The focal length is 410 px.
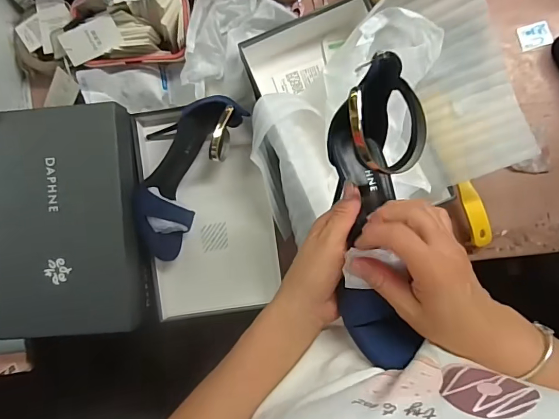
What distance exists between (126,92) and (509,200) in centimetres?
58.8

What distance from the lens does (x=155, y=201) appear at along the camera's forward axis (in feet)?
1.816

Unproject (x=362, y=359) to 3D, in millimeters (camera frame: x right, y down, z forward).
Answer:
(68, 123, 337)

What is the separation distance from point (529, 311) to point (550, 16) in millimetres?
894

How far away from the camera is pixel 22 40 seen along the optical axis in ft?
1.919

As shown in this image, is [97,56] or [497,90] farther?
[97,56]

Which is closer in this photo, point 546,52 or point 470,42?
point 470,42

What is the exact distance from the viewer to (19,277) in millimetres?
533

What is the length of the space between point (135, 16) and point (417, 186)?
1.443 ft

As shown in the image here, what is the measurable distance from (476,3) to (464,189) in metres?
0.232

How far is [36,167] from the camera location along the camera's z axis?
1.739 feet

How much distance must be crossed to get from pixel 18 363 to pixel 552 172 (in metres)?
0.836

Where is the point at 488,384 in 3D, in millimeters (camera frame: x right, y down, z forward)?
(130, 109, 255)

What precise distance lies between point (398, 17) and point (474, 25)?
0.090 metres

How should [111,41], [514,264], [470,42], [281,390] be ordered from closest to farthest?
[281,390] → [470,42] → [111,41] → [514,264]

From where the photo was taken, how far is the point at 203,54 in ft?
1.840

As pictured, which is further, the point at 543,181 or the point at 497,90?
the point at 543,181

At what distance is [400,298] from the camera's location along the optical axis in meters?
0.315

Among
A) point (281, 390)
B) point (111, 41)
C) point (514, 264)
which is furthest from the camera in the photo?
point (514, 264)

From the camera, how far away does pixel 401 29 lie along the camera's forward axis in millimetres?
501

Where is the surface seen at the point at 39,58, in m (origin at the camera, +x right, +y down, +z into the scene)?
(-0.348, -0.219, 0.596)

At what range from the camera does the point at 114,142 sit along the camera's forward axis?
53.3cm

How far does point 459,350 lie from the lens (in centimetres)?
30.4
